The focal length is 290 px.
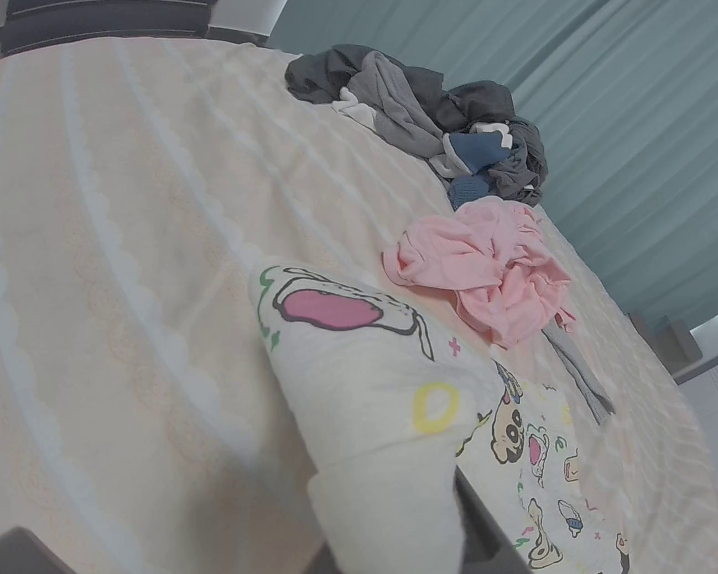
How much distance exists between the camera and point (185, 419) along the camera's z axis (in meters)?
0.13

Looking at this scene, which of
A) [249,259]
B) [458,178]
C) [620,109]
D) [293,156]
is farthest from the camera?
[620,109]

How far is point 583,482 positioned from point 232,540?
1.190 feet

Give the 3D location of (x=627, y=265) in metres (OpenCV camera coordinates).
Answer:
(1.397, -0.138, 1.102)

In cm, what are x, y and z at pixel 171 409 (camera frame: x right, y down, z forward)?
(-9.7, 5.9, 12.8)

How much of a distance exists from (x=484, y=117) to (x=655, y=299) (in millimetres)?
1662

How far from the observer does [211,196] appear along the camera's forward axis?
0.710 feet

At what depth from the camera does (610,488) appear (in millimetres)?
239

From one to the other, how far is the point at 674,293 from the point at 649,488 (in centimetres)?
149.7

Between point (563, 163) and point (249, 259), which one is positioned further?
point (563, 163)

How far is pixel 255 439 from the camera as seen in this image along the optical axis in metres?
0.14

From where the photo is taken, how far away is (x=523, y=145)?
0.44 m

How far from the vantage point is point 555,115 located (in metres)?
1.03

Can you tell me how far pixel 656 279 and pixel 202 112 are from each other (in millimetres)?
1904

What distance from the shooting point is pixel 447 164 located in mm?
483

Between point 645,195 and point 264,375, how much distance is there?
5.499 ft

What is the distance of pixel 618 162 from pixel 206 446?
1.66m

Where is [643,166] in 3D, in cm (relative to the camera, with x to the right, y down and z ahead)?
(129.3, -60.6, 87.3)

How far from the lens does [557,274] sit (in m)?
0.31

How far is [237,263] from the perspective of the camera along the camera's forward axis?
19.6 cm

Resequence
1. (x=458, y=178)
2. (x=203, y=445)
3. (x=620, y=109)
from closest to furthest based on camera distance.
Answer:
(x=203, y=445), (x=458, y=178), (x=620, y=109)

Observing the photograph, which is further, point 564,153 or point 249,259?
point 564,153

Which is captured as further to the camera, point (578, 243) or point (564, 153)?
point (578, 243)
